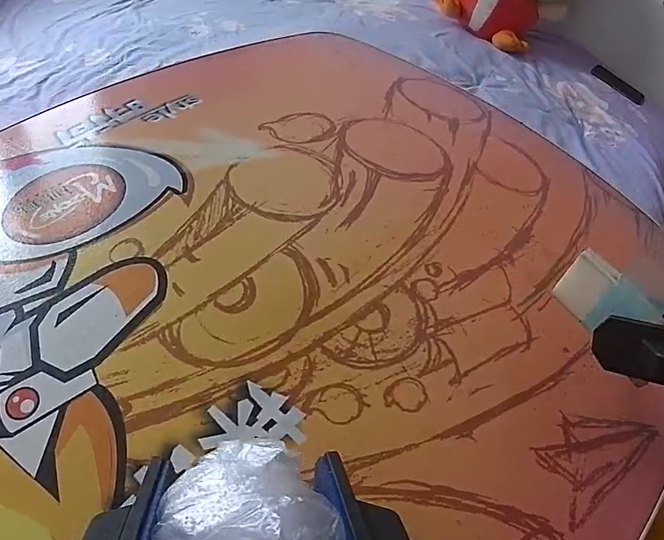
Camera-to-spot at pixel (x=214, y=150) range? Roughly is fine. Reply in plain English.
Its depth is about 25 cm.
How far off is the spot at pixel (x=99, y=359) from whoever took this picture? Roughly is fine. Reply in plain English.
15 cm, roughly.
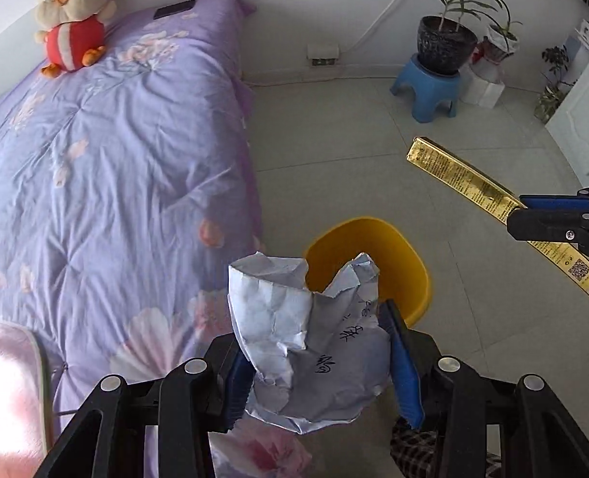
Camera-to-spot at pixel (x=304, y=401) range? Roughly is fine. Reply in plain English.
Its depth is about 8 cm.
How far off is the spot at pixel (x=360, y=72) from whoever took this picture? Roughly is fine. Reply in plain English.
128 cm, roughly.
